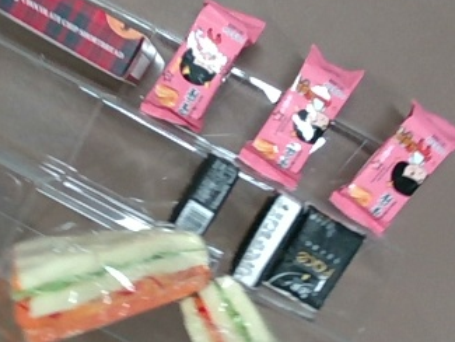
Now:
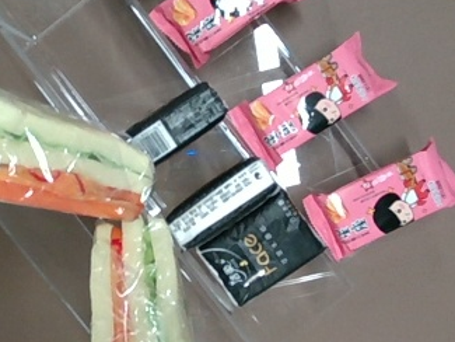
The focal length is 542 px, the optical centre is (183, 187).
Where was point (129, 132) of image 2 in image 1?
[171, 219]
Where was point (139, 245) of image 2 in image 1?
[220, 306]
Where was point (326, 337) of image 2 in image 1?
[402, 296]
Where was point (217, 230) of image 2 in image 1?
[273, 261]
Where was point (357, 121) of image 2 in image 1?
[346, 109]
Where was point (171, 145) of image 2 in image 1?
[208, 214]
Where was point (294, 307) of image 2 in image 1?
[364, 284]
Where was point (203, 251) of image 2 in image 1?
[270, 281]
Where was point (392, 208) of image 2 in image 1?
[406, 173]
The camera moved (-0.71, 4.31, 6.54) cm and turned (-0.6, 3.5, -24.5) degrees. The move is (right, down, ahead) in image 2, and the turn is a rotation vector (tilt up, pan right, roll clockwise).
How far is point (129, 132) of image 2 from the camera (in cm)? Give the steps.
Match in image 1: (171, 219)
Lens distortion: small
With the camera's turn undone = (171, 219) rotated by (0.6, -3.5, 24.5) degrees = (128, 199)
Parallax in y = 199 - 132 = 67 px
Pixels from centre = 199 - 187 = 12 px
Depth = (focal length × move down - pixels from centre × move ahead) / parallax = (542 × 4.31 - 12 × 6.54) / 67 = (2336.02 - 78.48) / 67 = 2257.54 / 67 = 33.7 cm
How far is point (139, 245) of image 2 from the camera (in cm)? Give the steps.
Match in image 1: (220, 306)
Lens distortion: small
With the camera's turn undone = (220, 306) rotated by (0.6, -3.5, 24.5) degrees = (136, 298)
Parallax in y = 298 - 245 = 53 px
Pixels from centre = 298 - 187 = 111 px
Depth = (focal length × move down - pixels from centre × move ahead) / parallax = (542 × 4.31 - 111 × 6.54) / 53 = (2336.02 - 725.94) / 53 = 1610.08 / 53 = 30.4 cm
